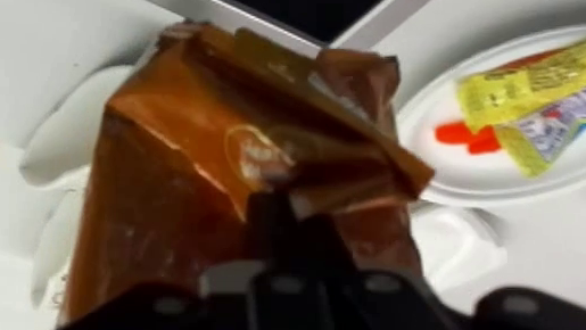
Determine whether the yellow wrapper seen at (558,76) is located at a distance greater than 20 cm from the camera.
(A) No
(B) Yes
(B) Yes
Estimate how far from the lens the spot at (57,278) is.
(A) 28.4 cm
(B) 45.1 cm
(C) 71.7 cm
(B) 45.1 cm
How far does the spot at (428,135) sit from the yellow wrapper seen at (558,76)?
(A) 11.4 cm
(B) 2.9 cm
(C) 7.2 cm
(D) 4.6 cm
(C) 7.2 cm
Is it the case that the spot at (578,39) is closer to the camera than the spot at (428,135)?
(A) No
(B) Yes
(B) Yes
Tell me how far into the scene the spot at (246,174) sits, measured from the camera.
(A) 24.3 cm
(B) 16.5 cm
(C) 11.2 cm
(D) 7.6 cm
(B) 16.5 cm
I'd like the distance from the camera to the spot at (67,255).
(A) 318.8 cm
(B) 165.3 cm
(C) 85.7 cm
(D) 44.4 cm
(D) 44.4 cm
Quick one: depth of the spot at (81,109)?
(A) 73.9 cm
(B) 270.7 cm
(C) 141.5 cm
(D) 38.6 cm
(D) 38.6 cm
